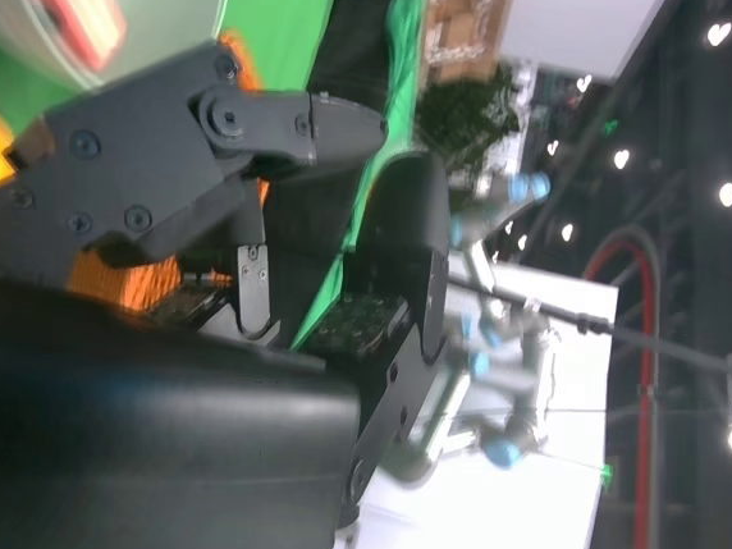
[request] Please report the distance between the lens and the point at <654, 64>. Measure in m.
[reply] Looks like 4.380 metres.
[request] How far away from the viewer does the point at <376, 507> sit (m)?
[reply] The point at <376, 507> sits about 1.890 metres away.
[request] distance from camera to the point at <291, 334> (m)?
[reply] Somewhere near 0.968 metres.
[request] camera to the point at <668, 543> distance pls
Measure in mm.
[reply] Depth: 3276 millimetres.
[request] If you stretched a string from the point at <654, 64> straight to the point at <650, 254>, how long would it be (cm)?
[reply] Estimated: 173.8 centimetres.
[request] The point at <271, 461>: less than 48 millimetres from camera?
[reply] Nope
